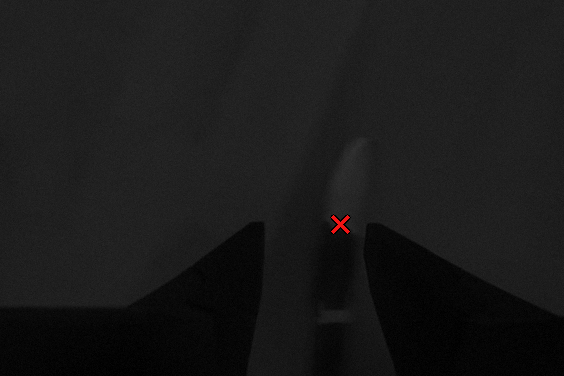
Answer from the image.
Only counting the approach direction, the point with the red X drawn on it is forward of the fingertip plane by 48 millimetres.
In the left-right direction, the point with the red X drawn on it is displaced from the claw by 13 millimetres right.
